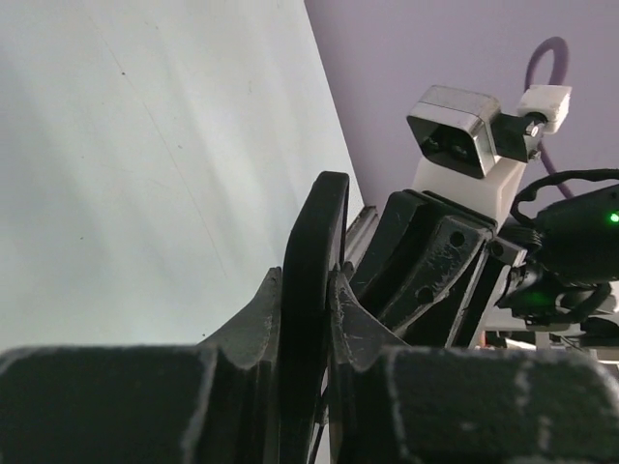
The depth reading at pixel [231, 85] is 440 mm.
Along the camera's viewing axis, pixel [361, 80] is 706 mm out.
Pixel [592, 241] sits 216 mm from the camera.
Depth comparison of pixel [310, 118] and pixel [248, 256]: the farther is pixel [310, 118].
